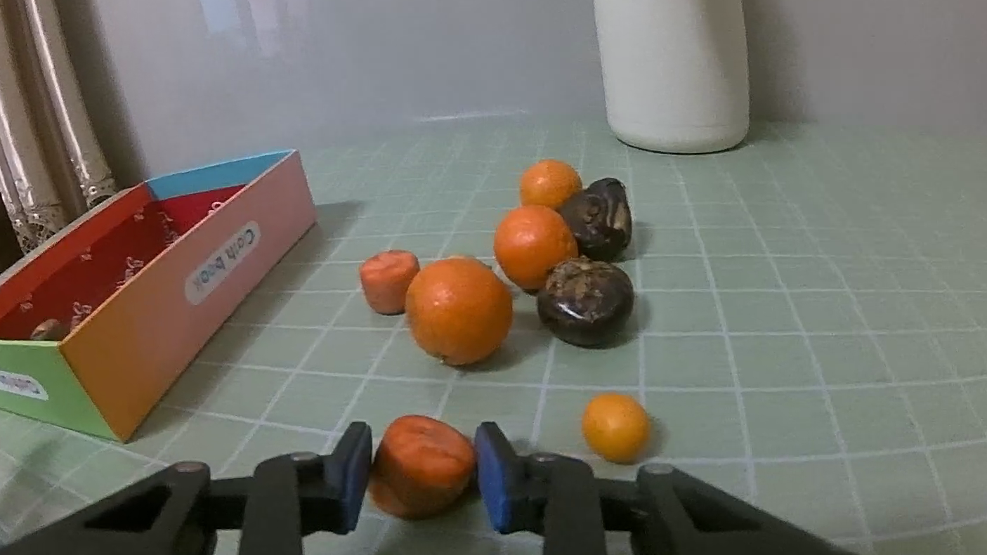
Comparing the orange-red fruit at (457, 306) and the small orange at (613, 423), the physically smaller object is the small orange.
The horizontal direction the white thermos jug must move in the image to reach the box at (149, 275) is left.
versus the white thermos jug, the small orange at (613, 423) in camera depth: closer
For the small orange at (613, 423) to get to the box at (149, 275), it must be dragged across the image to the left.
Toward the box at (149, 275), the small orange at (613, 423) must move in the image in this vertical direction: up.
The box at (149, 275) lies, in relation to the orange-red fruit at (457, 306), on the left side of it in the image.
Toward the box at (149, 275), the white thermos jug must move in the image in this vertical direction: down.
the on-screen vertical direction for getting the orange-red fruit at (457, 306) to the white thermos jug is up
